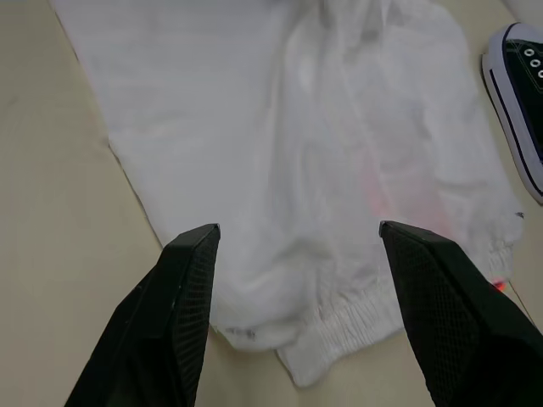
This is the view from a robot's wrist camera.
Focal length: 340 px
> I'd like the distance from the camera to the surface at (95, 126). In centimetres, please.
19.1cm.
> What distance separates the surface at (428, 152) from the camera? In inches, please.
11.7in.
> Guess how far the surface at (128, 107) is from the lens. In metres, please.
0.203m.
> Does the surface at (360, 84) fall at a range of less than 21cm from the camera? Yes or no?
No.
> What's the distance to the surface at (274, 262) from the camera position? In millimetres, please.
200mm.
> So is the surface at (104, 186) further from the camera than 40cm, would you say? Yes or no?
No.
